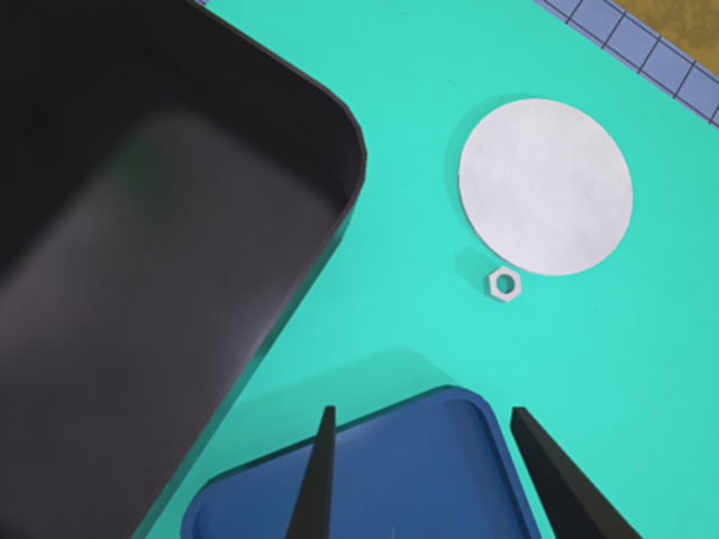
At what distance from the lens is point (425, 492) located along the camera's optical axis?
0.19 m

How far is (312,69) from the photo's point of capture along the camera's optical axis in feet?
0.73

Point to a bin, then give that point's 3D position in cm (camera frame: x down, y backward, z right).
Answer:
[147, 245], at (-1.1, -19.6, -10.1)

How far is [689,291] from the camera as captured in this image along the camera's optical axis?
9.06 inches

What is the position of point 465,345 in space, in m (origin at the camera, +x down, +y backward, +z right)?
(0.039, -0.210, 0.054)

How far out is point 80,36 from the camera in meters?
0.19

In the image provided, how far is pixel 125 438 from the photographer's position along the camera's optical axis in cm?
18.2

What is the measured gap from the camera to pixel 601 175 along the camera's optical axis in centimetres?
23.0

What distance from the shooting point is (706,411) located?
220 millimetres

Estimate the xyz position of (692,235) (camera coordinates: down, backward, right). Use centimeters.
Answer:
(-2.0, -23.6, 19.1)

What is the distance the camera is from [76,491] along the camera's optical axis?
17.6cm

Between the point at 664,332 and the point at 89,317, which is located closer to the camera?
the point at 89,317

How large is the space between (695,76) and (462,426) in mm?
258

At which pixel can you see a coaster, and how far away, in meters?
[544,188], 0.225 meters

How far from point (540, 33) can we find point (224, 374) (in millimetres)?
261

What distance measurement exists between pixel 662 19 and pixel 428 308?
423 mm

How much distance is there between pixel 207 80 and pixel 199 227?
75mm

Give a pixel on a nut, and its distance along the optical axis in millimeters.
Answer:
[510, 281], 213 millimeters
